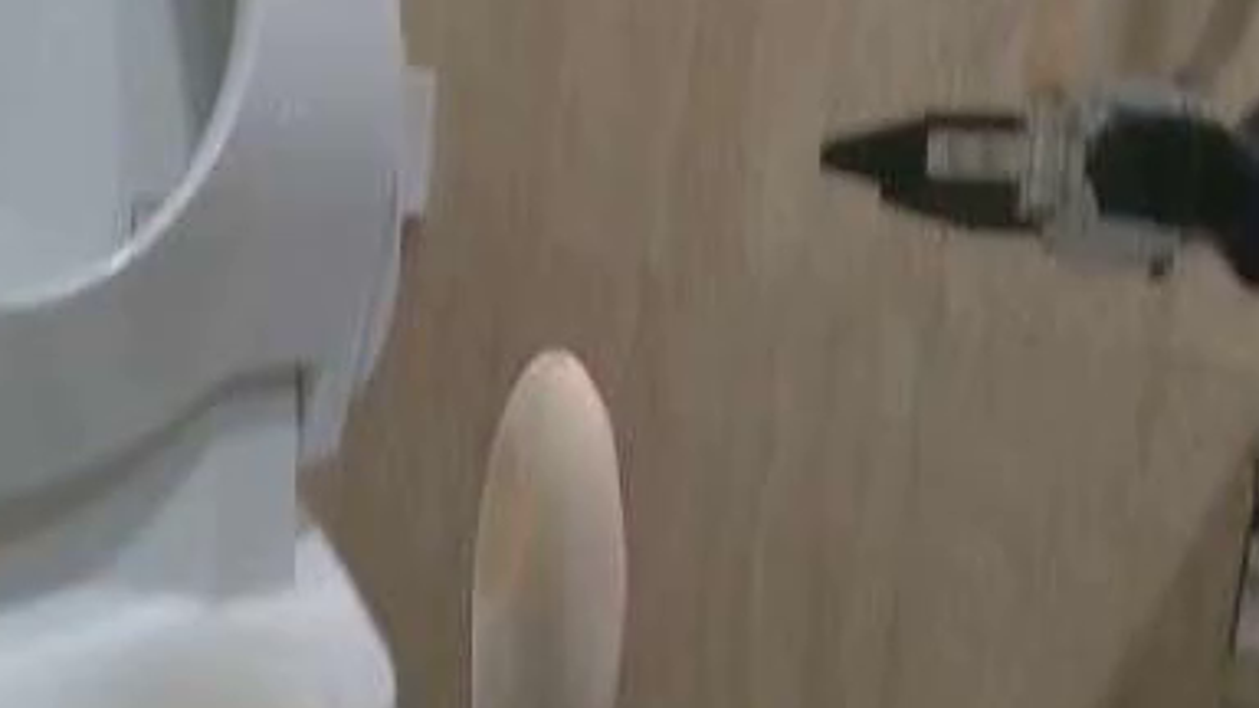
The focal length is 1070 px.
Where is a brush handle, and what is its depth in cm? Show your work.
Location: (549, 594)
Opposite edges: (470, 622), (624, 622)
Size in pixels = 624 - 470 = 154 px
Actual size ~ 2.5 cm
Distance from the camera = focal length * actual size / size in pixels = 1070 * 2.5 / 154 = 17.4 cm
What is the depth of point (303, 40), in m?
0.443
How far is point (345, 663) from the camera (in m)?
0.525
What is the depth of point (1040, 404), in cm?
64.9
